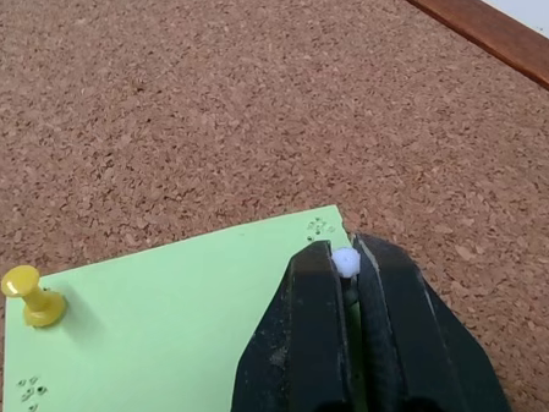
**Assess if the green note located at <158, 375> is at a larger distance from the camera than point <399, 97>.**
no

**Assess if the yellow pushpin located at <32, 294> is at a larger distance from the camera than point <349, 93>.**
no

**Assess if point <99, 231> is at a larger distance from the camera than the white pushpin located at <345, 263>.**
yes

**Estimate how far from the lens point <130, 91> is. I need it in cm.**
14.3 cm

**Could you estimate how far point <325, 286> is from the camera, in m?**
0.078 m

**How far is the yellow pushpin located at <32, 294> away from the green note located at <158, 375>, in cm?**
2.9 cm

